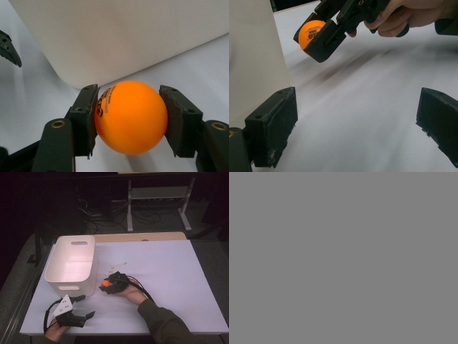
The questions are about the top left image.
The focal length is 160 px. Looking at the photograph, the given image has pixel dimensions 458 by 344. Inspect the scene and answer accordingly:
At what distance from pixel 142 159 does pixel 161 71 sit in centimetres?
9.4

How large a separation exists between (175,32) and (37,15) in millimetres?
111

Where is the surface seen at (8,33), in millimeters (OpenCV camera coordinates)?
(-162, -80, 239)

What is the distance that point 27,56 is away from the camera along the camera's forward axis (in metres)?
0.209

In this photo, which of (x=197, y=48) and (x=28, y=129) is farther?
(x=197, y=48)

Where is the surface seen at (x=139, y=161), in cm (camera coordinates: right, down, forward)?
(2.0, 6.1, 12.9)

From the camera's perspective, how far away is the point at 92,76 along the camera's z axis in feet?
0.482

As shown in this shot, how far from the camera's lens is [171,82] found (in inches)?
6.63

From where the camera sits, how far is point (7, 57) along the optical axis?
130mm

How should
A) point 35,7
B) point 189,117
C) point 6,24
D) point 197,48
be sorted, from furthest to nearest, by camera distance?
1. point 6,24
2. point 197,48
3. point 35,7
4. point 189,117

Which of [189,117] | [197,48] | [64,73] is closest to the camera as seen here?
[189,117]

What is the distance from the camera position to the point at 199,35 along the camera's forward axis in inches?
6.42

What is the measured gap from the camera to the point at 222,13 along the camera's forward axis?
0.151m

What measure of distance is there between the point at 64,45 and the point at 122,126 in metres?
0.078

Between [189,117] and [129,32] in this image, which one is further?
[129,32]

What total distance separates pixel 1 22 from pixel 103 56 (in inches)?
9.01

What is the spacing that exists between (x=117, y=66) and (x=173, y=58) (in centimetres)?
7.7

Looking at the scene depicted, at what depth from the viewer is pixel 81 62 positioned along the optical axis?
0.423 ft

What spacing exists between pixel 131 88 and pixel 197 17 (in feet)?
0.373

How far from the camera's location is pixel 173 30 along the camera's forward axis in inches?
5.48

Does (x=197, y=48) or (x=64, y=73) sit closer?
(x=64, y=73)

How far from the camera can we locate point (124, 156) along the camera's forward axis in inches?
5.21

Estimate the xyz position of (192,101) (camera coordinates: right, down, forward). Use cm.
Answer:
(7.5, 1.5, 15.4)
